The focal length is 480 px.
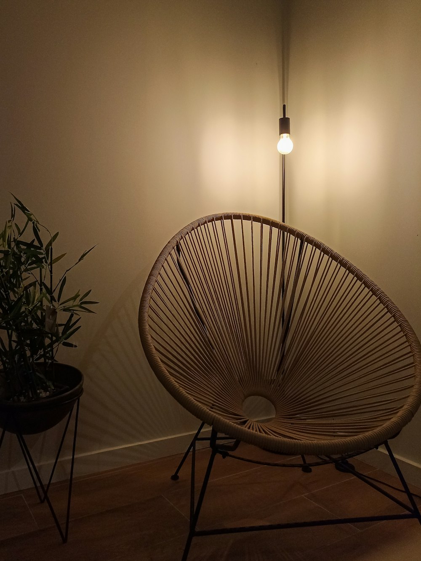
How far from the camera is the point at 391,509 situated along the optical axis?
56.8 inches

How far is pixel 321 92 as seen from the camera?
1.94 m

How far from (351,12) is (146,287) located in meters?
1.31

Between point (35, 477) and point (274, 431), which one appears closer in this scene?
point (274, 431)

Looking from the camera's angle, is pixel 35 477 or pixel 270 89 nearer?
pixel 35 477

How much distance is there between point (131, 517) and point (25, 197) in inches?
41.8

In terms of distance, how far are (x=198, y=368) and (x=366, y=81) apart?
1183 millimetres

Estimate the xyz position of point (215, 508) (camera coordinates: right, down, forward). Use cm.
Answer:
(2, 69, 147)

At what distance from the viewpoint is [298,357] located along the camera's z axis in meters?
1.55

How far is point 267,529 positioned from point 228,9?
1879mm

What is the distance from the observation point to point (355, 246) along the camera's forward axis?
5.95 feet

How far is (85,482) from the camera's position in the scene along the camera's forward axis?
5.42 ft

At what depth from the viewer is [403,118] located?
1.59 m

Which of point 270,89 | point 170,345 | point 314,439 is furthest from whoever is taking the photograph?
point 270,89

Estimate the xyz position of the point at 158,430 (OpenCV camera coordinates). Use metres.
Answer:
(-0.20, 0.58, 1.86)

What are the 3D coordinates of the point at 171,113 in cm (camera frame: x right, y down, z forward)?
(-15, -64, 183)

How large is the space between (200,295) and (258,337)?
1.00ft

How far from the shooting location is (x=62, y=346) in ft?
5.47

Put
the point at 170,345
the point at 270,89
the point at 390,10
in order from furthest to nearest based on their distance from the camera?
the point at 270,89 → the point at 390,10 → the point at 170,345

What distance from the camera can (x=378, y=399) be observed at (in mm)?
1827

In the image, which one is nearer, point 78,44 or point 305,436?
point 305,436

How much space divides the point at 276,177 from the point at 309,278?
0.47 m

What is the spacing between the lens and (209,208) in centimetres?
195
